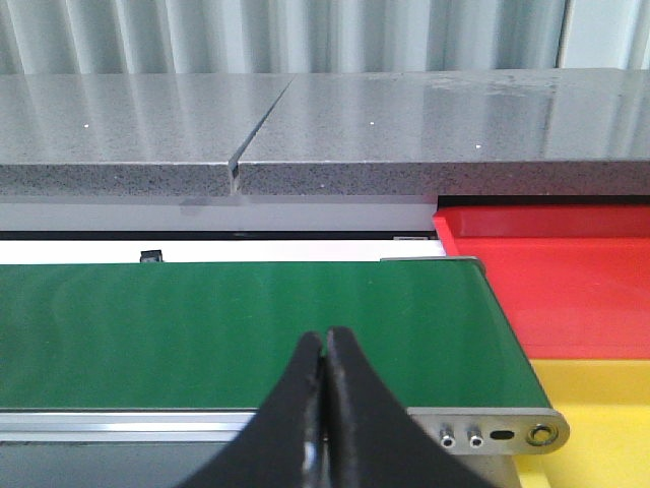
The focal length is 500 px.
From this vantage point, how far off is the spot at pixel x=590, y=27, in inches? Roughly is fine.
39 in

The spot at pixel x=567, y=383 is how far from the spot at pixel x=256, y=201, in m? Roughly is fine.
0.35 m

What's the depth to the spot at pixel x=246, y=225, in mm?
575 mm

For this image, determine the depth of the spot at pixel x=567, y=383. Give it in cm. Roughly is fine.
33 cm

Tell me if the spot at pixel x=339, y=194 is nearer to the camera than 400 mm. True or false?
false

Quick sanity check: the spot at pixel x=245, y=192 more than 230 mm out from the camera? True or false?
true

